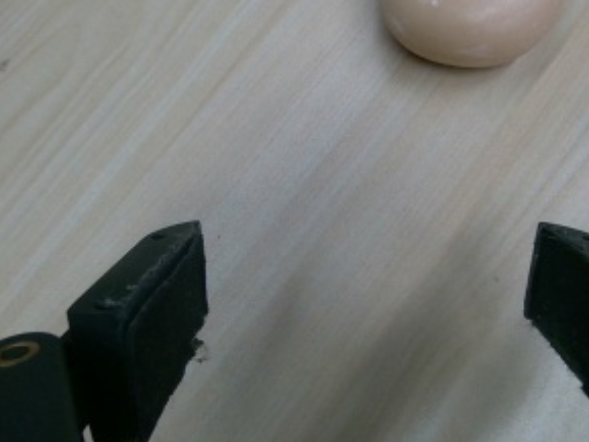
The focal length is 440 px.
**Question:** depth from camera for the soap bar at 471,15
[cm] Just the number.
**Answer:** 11.8

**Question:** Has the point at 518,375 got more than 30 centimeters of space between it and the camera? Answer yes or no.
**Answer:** No.

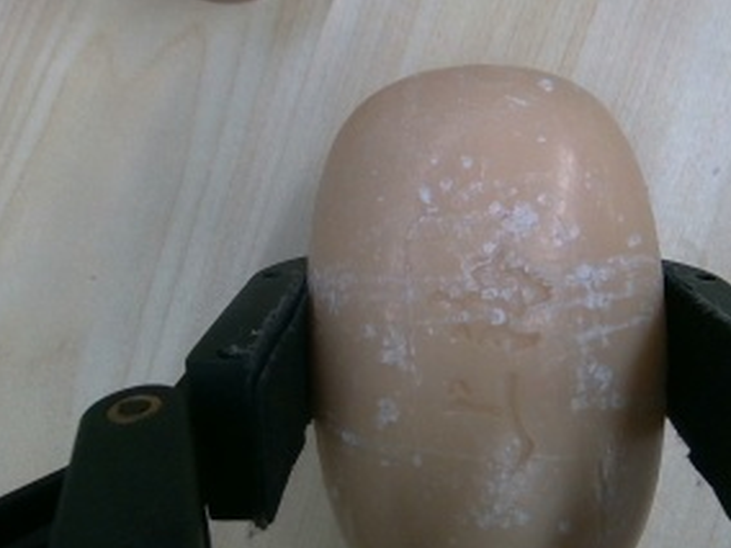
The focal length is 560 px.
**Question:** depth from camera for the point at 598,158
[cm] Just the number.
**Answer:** 7.4

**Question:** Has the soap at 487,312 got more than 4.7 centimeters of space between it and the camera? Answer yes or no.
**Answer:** Yes.

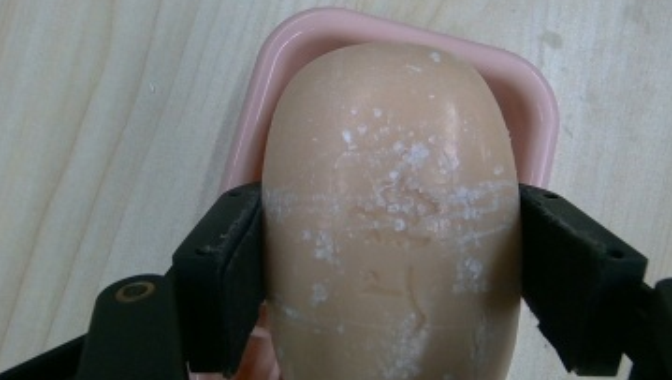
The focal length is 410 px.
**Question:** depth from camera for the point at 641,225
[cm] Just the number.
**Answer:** 13.8

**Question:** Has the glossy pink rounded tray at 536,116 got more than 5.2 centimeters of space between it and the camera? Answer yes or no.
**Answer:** Yes.

